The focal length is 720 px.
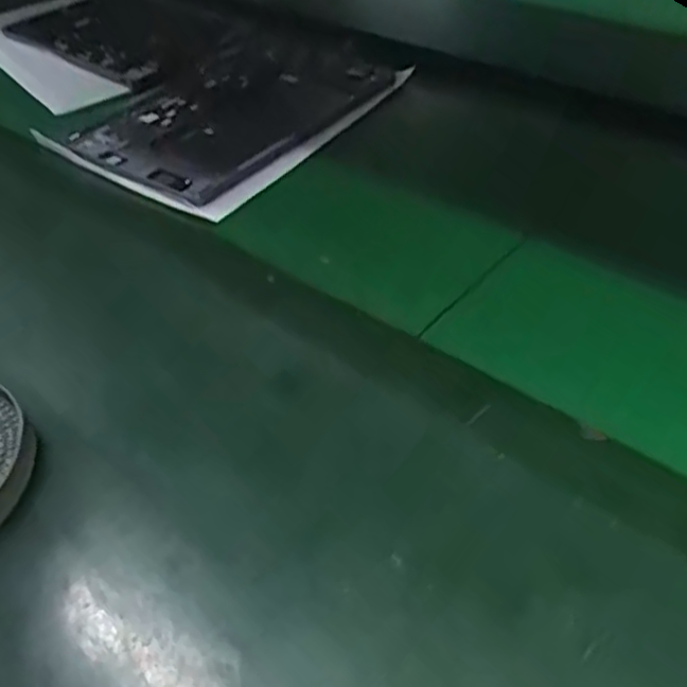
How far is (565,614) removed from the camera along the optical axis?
0.916ft

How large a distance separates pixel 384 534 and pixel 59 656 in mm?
141

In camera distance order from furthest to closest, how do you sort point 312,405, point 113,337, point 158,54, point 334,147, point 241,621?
point 158,54 → point 334,147 → point 113,337 → point 312,405 → point 241,621

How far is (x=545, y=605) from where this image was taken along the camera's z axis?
0.283 m

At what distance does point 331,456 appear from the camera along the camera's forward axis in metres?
0.347

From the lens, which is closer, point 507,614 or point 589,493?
point 507,614

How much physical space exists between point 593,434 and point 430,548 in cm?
10.4

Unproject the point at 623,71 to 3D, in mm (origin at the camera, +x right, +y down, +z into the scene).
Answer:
(437, -423, 1129)

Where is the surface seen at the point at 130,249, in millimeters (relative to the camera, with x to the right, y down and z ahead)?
(-143, -63, 488)

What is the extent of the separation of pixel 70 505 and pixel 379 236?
0.850ft

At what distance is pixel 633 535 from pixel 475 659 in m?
0.087

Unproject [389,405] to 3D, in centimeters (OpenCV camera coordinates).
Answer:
(2.3, 3.1, 36.5)

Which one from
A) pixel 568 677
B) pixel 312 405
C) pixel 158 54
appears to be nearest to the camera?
pixel 568 677

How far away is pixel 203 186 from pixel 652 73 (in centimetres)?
89.6

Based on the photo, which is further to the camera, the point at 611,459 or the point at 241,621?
the point at 611,459

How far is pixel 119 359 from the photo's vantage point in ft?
1.376

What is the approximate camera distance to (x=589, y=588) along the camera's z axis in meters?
0.286

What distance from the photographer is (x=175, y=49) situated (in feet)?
2.319

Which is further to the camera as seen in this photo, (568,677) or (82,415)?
(82,415)

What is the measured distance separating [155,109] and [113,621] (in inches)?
18.49

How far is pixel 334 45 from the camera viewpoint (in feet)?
2.339

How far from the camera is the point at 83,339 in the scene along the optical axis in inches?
17.27

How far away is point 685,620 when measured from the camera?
27.5cm
